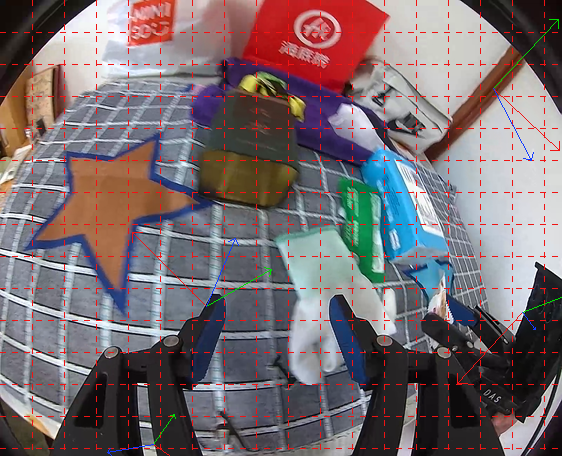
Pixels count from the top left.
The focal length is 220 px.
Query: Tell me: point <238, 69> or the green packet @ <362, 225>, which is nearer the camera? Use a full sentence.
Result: Checking point <238, 69> against the green packet @ <362, 225>, the one with less depth is the green packet @ <362, 225>.
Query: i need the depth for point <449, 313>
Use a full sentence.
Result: The camera is separated from point <449, 313> by 16.5 cm.
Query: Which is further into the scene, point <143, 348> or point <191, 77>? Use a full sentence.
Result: As for point <143, 348> and point <191, 77>, the farther away is point <191, 77>.
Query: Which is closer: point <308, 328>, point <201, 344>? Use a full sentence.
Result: Measured from the camera, the closer of point <308, 328> and point <201, 344> is point <201, 344>.
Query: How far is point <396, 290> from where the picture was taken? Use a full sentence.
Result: From the look of it, point <396, 290> is 22.3 cm from the camera.
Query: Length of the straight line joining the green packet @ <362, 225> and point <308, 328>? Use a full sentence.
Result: A string stretched from the green packet @ <362, 225> to point <308, 328> would measure 13.4 cm.
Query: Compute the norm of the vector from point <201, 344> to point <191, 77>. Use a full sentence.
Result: A straight line from point <201, 344> to point <191, 77> would be 41.2 cm long.
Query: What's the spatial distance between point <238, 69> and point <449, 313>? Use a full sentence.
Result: The distance of point <238, 69> from point <449, 313> is about 48.2 cm.
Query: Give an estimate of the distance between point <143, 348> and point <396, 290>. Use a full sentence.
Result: The distance separating point <143, 348> and point <396, 290> is roughly 25.8 cm.
